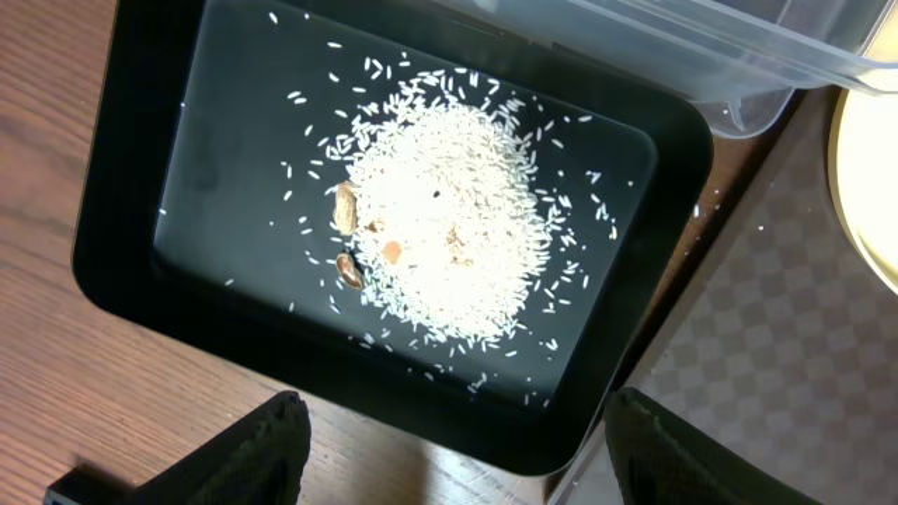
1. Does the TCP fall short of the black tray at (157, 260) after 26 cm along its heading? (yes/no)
no
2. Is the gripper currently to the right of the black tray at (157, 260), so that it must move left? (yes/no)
yes
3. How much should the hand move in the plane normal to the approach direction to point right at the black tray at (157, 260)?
17.4 cm to the left / 4.9 cm down
